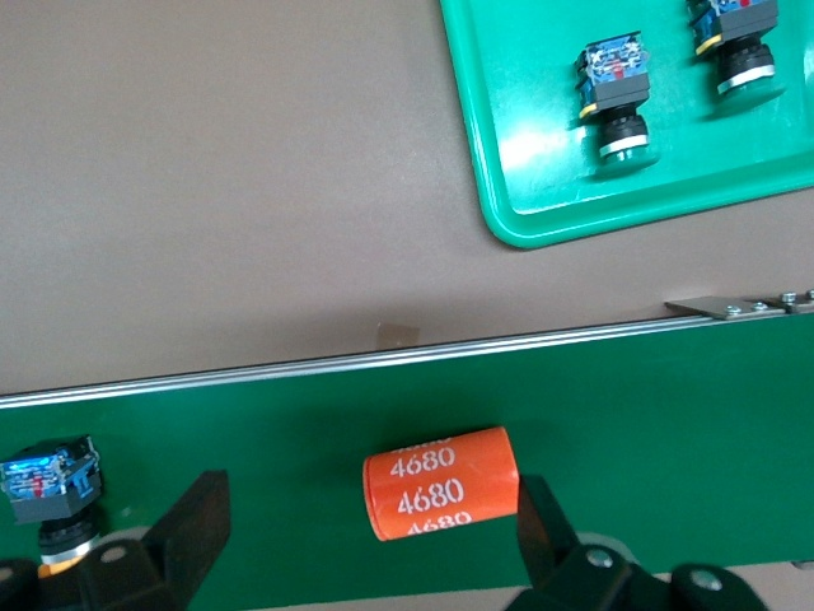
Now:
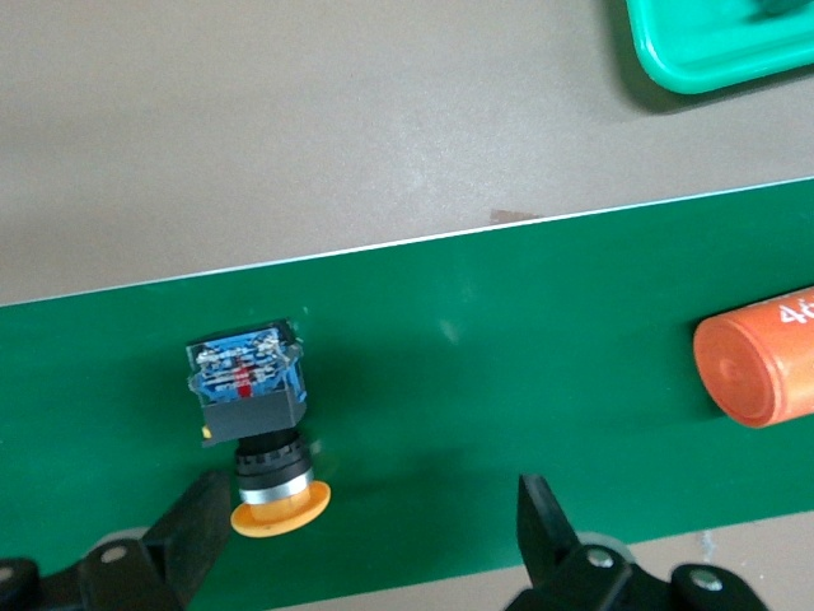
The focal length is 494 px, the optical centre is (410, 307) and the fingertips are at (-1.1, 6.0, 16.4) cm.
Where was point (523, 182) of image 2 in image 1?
[400, 302]
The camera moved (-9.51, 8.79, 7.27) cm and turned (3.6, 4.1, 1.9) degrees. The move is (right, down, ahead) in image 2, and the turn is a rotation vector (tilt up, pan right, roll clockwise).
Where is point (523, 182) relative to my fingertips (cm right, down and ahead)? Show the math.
In image 1: (400, 302)
Lens distortion: small
With the camera's turn undone = (400, 302) rotated by (-3.6, -4.1, -1.9) degrees = (365, 334)
Disparity in x = 365 - 523 = -158 px
Pixels from centre = 365 - 410 = -45 px
Depth = (focal length · move right - pixels from centre · move ahead) / disparity = (494 · (-9.51) - (-45) · 7.27) / (-158) = (-4697.94 - (-327.15)) / (-158) = -4370.79 / (-158) = 27.7 cm
Right of the camera = (x - centre x) · depth / focal length = (523 - 410) · 27.7 / 494 = 6.3 cm
Down from the camera = (y - centre y) · depth / focal length = (182 - 307) · 27.7 / 494 = -7.0 cm
From the fingertips = (right, down, depth) - fingertips = (6.3, -7.0, 27.7) - (-1.1, 6.0, 16.4) = (7.4, -13.0, 11.3) cm
If I closed now, would that point be between the fingertips? no
